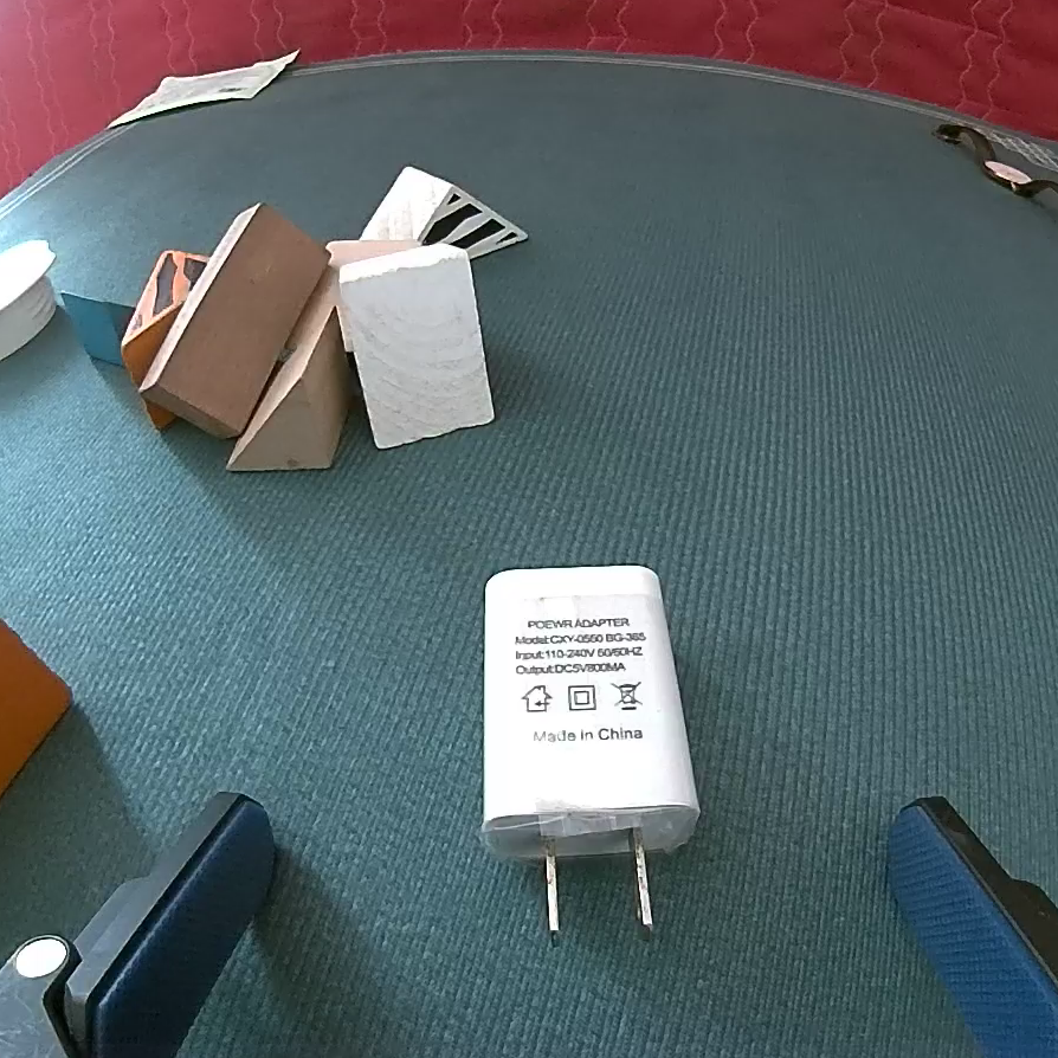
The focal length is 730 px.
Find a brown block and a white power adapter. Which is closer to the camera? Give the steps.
Brown block: pixel (211, 369), depth: about 15.3 cm
White power adapter: pixel (586, 737), depth: about 9.9 cm
Comparison: 9.9 < 15.3
Closer: white power adapter
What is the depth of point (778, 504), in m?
0.15
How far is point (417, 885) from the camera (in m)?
0.10
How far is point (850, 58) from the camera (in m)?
0.42
